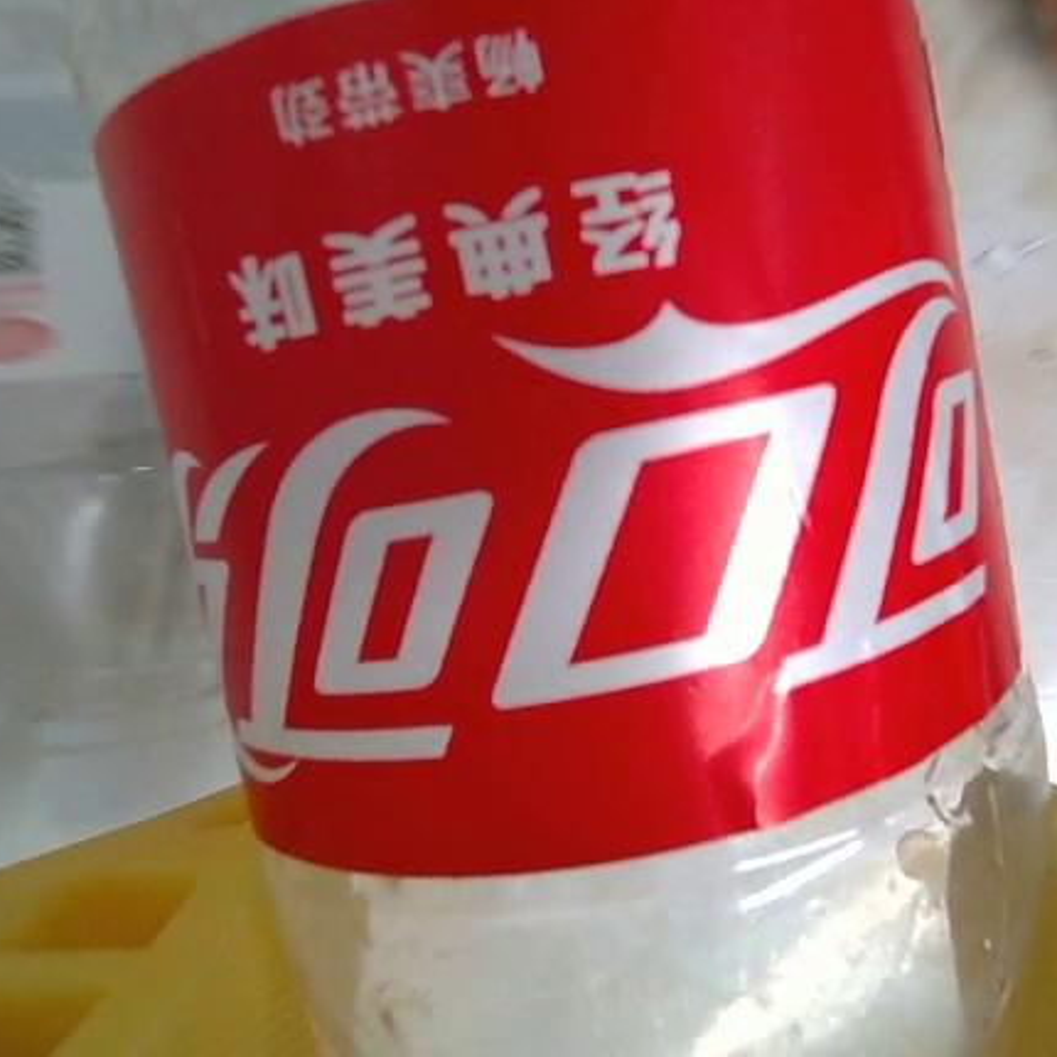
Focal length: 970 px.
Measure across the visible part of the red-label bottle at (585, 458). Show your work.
True span ≈ 5.9 cm
Endpoints: (187, 526), (982, 391)
Apparent span = √((982 - 187)² + (526 - 391)²) = 806 px
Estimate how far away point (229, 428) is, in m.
0.063
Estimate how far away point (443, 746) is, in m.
0.059
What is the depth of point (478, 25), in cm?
5.7
